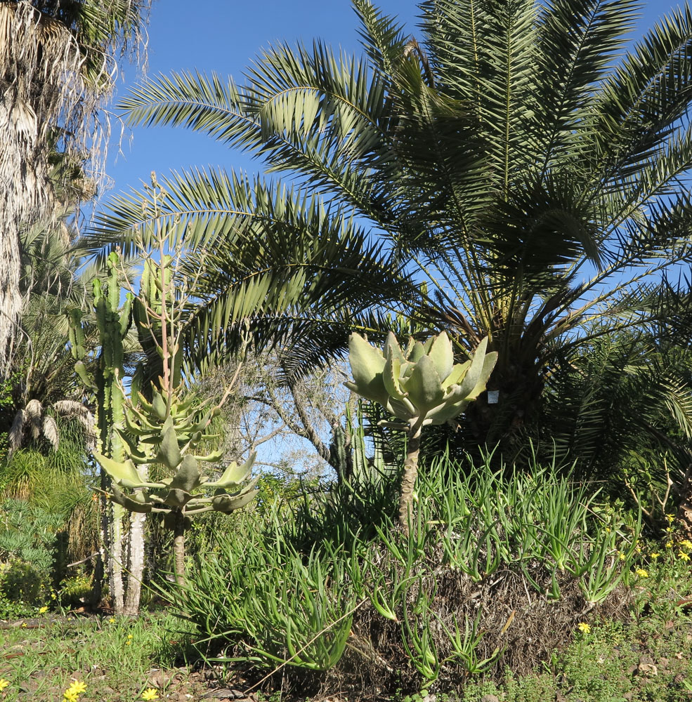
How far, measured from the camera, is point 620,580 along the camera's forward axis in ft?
11.4

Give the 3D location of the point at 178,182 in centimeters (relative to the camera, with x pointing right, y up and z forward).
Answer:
(-146, 147, 602)

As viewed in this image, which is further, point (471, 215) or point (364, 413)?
point (364, 413)

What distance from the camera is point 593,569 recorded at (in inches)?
138

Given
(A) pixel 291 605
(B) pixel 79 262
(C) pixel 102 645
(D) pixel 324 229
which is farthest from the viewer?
(B) pixel 79 262

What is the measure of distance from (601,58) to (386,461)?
384cm

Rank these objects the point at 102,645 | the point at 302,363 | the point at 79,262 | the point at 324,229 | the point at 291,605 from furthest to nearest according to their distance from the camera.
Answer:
the point at 79,262, the point at 302,363, the point at 324,229, the point at 102,645, the point at 291,605

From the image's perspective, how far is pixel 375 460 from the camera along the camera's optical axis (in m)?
5.98

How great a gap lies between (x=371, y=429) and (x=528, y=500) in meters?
3.00

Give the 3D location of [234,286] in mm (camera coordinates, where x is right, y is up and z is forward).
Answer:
(-981, 568, 6105)

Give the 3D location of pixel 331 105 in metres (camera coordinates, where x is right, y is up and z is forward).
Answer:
(-0.12, 2.08, 5.84)

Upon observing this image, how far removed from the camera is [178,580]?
406cm

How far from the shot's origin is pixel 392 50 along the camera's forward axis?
623 centimetres

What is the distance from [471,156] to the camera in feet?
17.4

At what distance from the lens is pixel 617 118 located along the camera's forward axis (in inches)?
217

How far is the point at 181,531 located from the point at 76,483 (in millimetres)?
7202

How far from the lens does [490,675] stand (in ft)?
10.5

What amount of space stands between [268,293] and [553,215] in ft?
8.09

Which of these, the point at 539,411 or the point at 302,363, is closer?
the point at 539,411

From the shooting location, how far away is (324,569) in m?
3.48

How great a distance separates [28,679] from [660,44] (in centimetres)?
606

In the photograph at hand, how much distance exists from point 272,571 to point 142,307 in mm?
3396

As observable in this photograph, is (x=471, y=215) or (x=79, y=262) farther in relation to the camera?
(x=79, y=262)
